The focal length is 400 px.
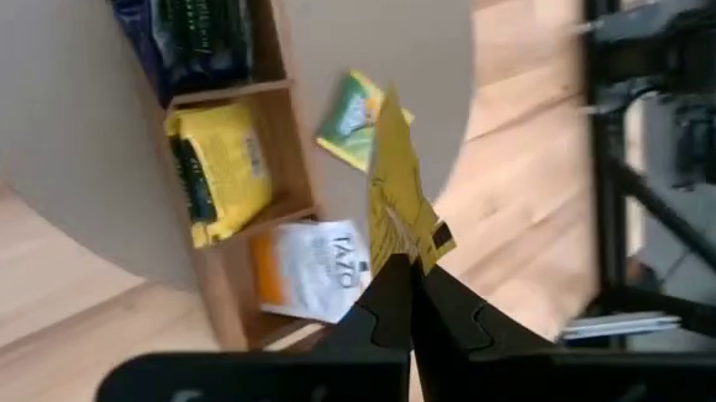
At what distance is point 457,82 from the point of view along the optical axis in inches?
15.19

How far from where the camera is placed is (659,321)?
1.843 feet

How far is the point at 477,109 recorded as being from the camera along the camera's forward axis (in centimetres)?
40.9

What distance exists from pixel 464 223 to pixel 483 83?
0.147m

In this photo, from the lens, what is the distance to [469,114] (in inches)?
15.84

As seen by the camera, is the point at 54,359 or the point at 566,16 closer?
the point at 54,359

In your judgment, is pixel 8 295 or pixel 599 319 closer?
pixel 8 295

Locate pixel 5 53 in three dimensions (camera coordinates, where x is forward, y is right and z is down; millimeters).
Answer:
(198, -169, -71)

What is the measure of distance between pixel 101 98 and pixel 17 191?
0.205ft

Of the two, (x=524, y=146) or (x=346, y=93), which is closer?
(x=346, y=93)

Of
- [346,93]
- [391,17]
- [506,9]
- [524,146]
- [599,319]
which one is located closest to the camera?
[346,93]

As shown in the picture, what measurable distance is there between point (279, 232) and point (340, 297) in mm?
55

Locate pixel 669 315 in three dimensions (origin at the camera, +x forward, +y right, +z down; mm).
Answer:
(557, 455, 167)

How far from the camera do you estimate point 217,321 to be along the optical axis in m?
0.259

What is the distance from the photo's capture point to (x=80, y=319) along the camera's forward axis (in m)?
0.228

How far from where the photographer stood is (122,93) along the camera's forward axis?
22.7 cm

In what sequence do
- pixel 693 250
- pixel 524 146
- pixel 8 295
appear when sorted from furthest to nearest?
1. pixel 693 250
2. pixel 524 146
3. pixel 8 295

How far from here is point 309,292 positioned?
0.252 m

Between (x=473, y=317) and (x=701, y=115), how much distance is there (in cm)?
429.3

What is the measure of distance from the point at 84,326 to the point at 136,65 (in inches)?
5.95

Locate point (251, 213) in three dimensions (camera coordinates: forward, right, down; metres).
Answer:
(0.237, -0.062, 0.008)

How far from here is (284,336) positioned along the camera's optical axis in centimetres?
26.2

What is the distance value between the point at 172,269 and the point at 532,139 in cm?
41.4
